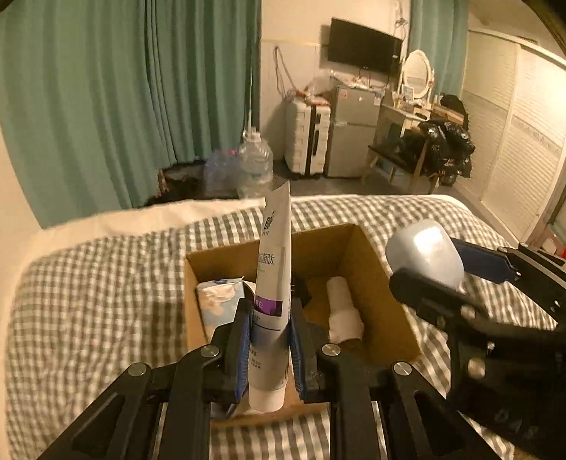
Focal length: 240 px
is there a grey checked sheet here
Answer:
Yes
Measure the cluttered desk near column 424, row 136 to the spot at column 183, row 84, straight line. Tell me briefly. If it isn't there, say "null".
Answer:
Looks like 186.8 centimeters.
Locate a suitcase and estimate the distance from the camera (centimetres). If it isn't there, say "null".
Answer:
column 308, row 136, 170.9 centimeters
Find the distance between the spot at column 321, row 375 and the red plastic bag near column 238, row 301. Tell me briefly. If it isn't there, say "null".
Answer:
null
